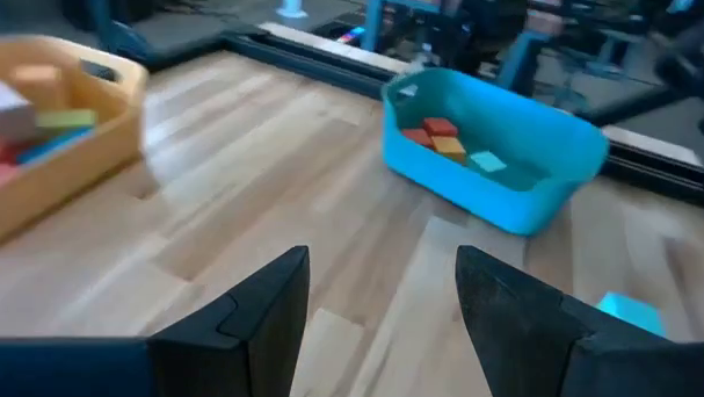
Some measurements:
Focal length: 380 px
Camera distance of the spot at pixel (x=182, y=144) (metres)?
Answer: approximately 0.393 m
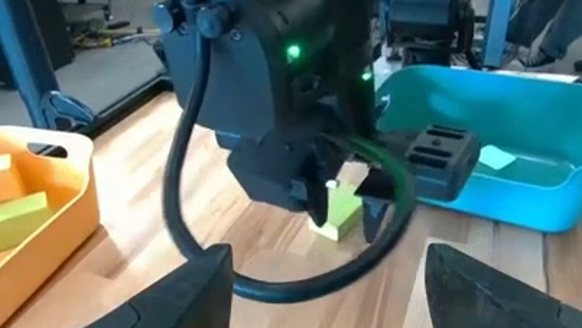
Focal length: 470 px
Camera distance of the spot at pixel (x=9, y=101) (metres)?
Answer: approximately 2.909 m
